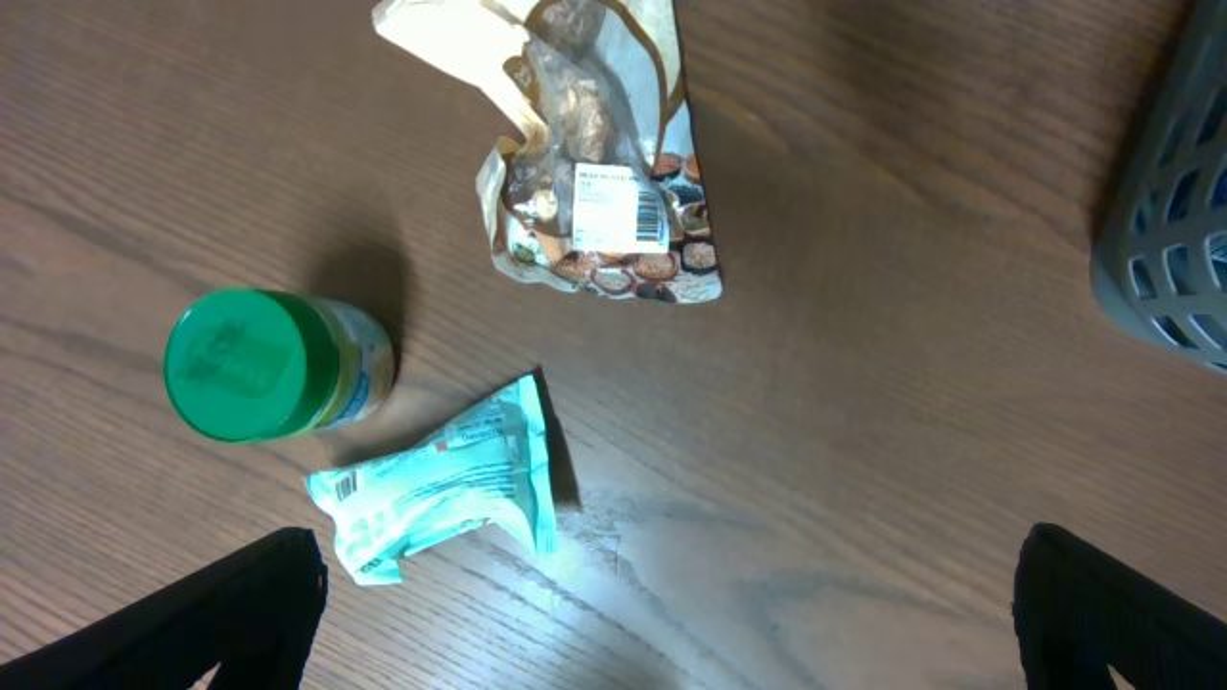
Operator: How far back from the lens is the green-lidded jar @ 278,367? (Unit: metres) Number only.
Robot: 0.255
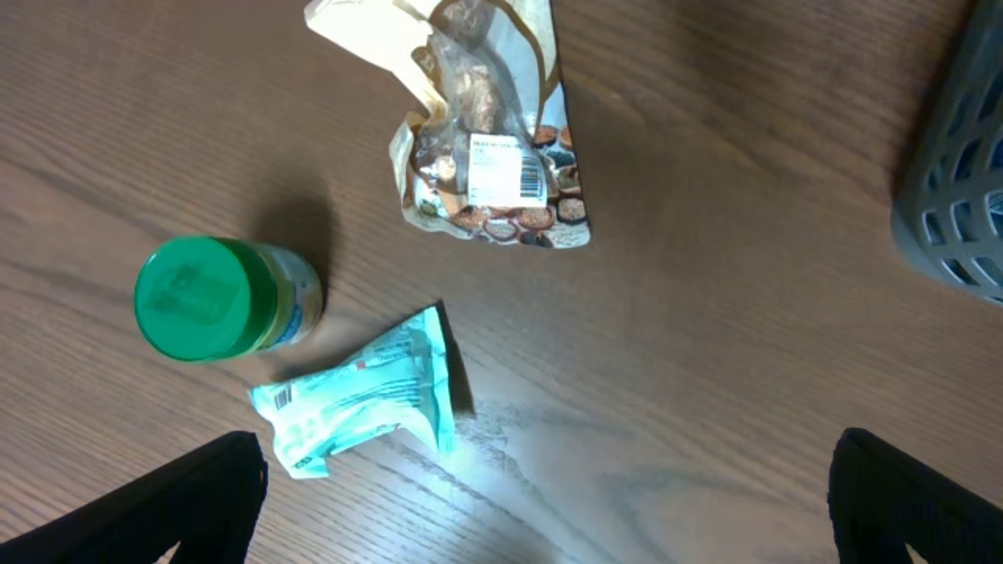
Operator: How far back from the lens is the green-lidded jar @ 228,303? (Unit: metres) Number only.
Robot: 0.255
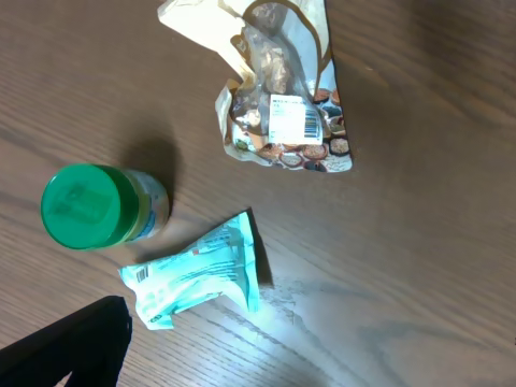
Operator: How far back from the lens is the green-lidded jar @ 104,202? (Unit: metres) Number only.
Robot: 0.256
